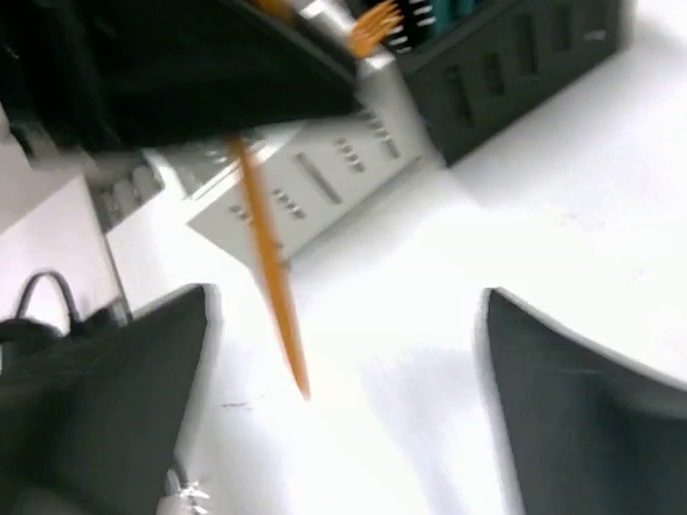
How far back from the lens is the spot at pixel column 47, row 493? About 3.2 inches.
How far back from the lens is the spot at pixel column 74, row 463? About 3.5 inches.
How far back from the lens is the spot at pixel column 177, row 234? About 22.0 inches.
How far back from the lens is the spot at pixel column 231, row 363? About 18.8 inches.
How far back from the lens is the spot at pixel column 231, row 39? About 6.2 inches.
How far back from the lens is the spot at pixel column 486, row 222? About 17.1 inches.
